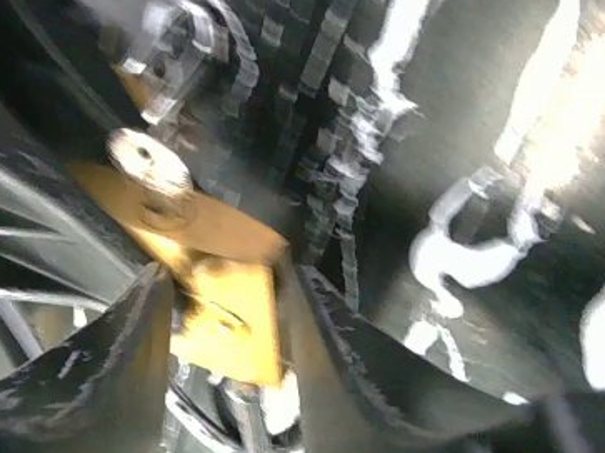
Operator: camera to point <235, 257> distance pls
[cm] No need to be exact.
Robot: about 15cm
Operator: Between point <80, 105> and point <292, 19>, how far is it, in cm? No need to be exact.
Robot: about 6cm
Operator: Distance of point <587, 222> relative to point <132, 383>, in cm? No need to be exact.
Robot: about 9cm
Operator: So how far away from us is point <587, 222> in this picture, in cm? No need to be exact.
Robot: about 13cm
Operator: Depth to point <17, 32>, please. [cm] No need to be exact.
Robot: about 15cm
Operator: Depth reading at point <80, 105>, in cm? No need to be exact.
Robot: about 16cm
Operator: Next: point <132, 383> or point <292, 19>, which is closer to the camera?
Robot: point <132, 383>
